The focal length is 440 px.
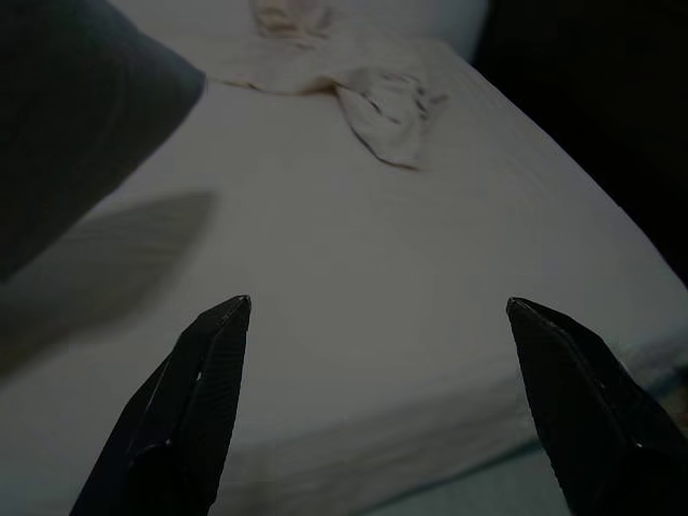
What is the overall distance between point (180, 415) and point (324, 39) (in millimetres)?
945

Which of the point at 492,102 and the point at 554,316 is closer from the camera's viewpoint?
the point at 554,316

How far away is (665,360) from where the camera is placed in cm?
52.6

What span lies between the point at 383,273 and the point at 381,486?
0.724 feet

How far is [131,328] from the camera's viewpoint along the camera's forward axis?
15.80 inches

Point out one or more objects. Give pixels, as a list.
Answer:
- pillow (74, 129)

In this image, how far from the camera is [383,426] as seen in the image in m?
0.39

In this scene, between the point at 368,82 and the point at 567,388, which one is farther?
the point at 368,82

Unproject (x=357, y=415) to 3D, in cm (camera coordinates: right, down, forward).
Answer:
(1.1, 14.3, 38.3)

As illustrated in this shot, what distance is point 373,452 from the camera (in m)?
0.39

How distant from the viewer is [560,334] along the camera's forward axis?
3.44 inches

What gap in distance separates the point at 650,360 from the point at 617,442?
1.810 ft

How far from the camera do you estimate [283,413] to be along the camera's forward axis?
1.213 ft

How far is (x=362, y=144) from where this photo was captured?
716 mm

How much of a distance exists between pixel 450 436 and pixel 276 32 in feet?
2.68

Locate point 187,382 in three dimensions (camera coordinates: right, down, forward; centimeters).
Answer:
(-2.7, 2.3, 7.6)

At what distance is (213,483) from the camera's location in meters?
0.08

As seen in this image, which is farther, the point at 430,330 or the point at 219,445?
the point at 430,330
